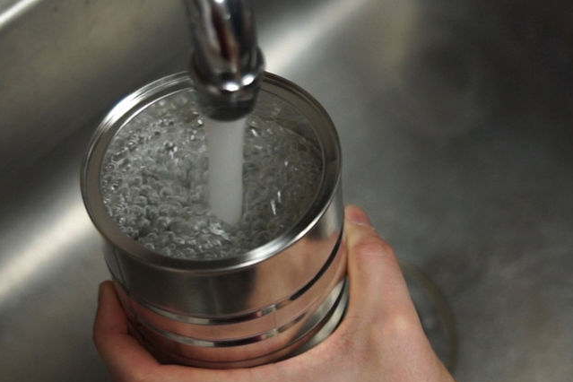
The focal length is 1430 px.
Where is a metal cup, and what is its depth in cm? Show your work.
Pixel: (242, 282)
Edges: (151, 82), (277, 359)
Size in the image = √((277 - 151)² + (359 - 82)²) = 304 px
True size ≈ 11.8 cm
Depth = focal length · true size / size in the image = 1430 · 11.8 / 304 = 55.5 cm
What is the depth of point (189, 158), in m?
0.58
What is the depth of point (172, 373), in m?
0.60
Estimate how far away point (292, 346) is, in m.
0.61
